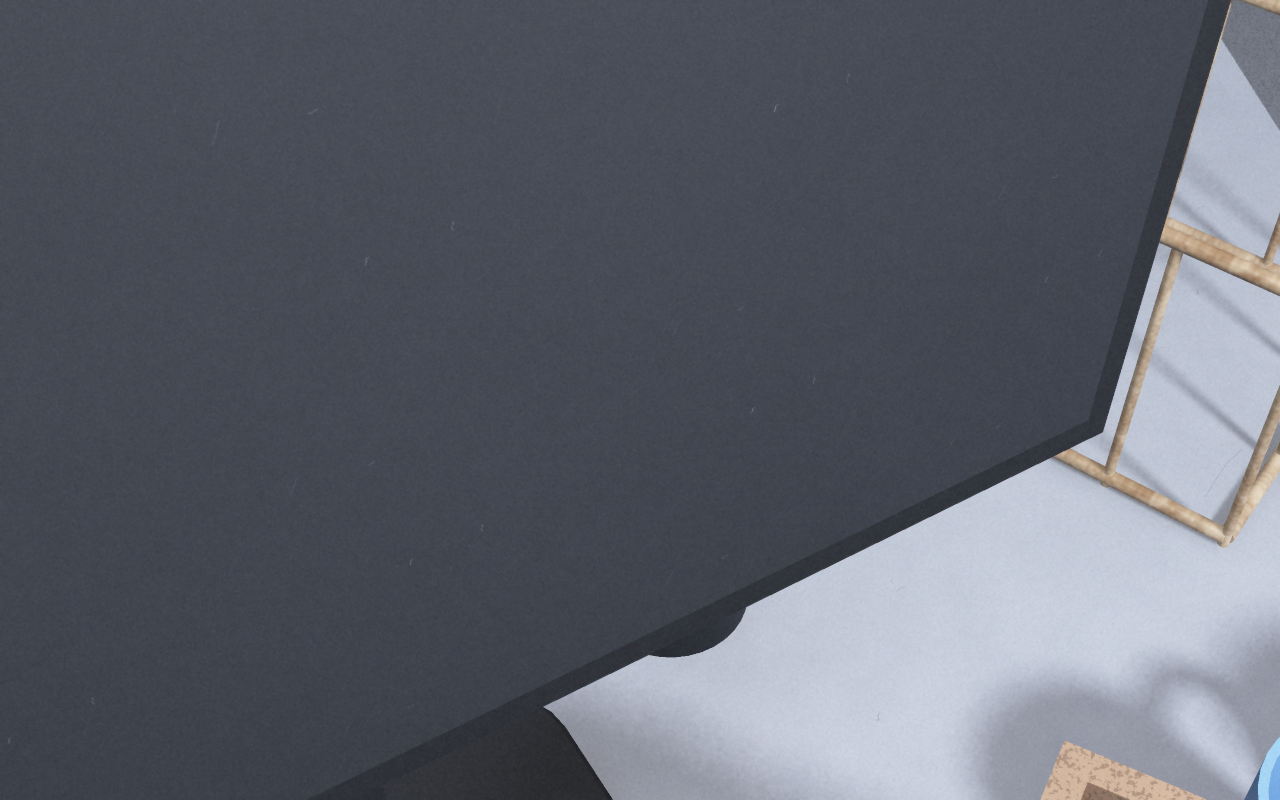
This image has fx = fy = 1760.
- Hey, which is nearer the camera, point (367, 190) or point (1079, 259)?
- point (367, 190)
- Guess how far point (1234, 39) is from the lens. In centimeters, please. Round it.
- 205 centimetres
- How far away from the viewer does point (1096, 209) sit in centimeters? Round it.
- 45 centimetres
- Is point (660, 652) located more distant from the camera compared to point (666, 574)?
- yes
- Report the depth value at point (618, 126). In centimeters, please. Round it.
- 34 centimetres
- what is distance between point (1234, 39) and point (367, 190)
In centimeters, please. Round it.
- 192 centimetres
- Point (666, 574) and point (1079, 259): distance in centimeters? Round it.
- 14 centimetres
